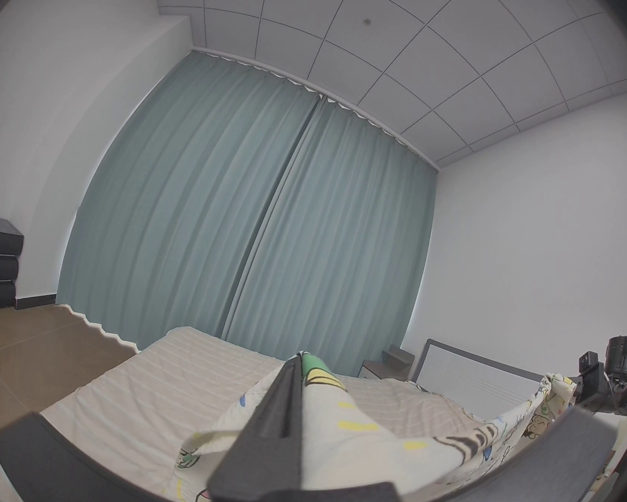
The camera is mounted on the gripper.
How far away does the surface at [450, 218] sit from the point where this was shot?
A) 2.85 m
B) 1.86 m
B

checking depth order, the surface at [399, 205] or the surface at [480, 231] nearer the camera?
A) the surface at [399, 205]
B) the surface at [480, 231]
B

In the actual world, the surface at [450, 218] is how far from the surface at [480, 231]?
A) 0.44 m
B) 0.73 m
A

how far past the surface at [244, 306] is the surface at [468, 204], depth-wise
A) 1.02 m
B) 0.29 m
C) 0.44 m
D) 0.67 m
B

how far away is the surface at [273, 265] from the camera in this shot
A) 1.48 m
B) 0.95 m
A

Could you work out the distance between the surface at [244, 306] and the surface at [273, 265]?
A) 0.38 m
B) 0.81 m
A

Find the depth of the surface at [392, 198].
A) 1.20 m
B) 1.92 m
B

